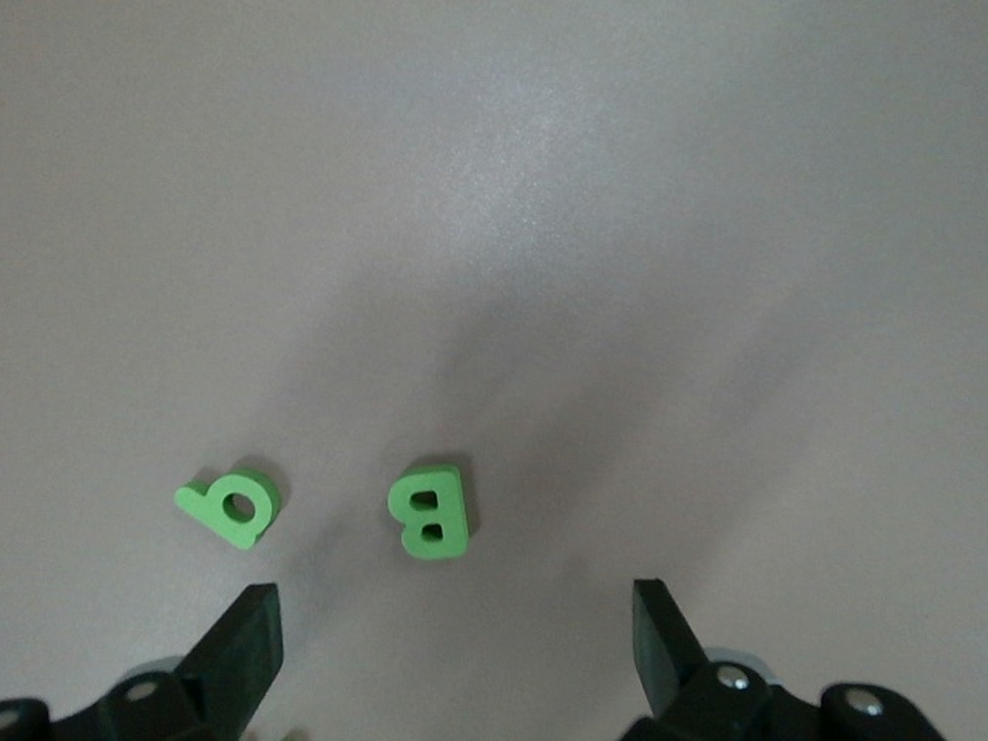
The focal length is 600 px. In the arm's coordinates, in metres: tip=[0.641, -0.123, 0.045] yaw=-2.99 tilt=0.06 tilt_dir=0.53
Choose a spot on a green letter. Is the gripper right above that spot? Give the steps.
Green letter: at (426, 494)
Going straight down, the gripper lands at: (472, 525)
Error right in the image ≈ -0.016 m
Error up in the image ≈ 0.009 m
Image right, in the arm's axes = (cos(yaw), sin(yaw)) = (cos(-2.99), sin(-2.99)) = (-0.989, -0.151)
Image up, in the arm's axes = (-sin(yaw), cos(yaw)) = (0.151, -0.989)
Move = error right * image right + error up * image up = -0.016 * (-0.989, -0.151) + 0.009 * (0.151, -0.989) = (0.017, -0.006) m
Goal = tip + move = (0.641, -0.123) + (0.017, -0.006) = (0.658, -0.129) m
Distance to move = sqrt(0.017^2 + (-0.006)^2) = 0.018 m
Lined up (within 0.02 m)? 0.018 < 0.02, so yes
